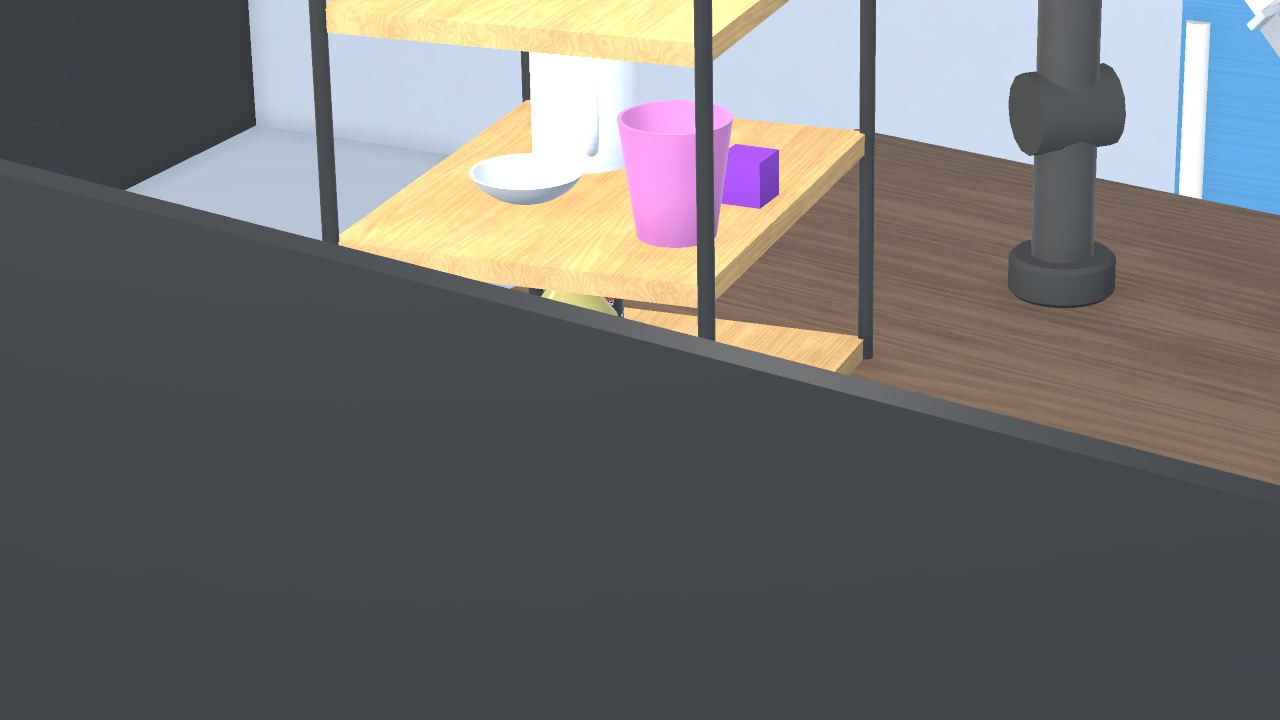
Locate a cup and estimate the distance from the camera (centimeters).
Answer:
(669, 168), 234.0 centimeters

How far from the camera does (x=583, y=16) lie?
90.60 inches

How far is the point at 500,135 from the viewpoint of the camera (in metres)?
2.624

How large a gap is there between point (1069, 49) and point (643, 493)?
1102mm

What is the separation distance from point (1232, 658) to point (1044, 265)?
1272 millimetres

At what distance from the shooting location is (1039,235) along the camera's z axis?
278.5 centimetres

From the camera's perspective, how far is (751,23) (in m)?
2.321

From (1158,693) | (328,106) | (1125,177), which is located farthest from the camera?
(1125,177)

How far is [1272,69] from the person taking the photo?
3710 millimetres

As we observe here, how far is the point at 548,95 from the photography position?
2518 mm

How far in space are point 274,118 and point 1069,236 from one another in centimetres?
351.1

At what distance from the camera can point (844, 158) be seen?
8.423 feet

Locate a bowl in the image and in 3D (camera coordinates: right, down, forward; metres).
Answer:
(526, 177), at (-0.087, -0.139, 2.508)

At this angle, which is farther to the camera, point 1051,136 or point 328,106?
point 1051,136

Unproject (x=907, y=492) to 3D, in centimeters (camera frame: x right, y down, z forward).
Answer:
(13.1, 6.5, 161.4)

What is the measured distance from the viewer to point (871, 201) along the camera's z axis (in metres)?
2.632

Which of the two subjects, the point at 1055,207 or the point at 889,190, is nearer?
the point at 1055,207

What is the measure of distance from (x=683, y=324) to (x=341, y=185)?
3150mm

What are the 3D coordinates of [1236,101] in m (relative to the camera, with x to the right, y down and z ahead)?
(0.680, -0.294, 3.744)
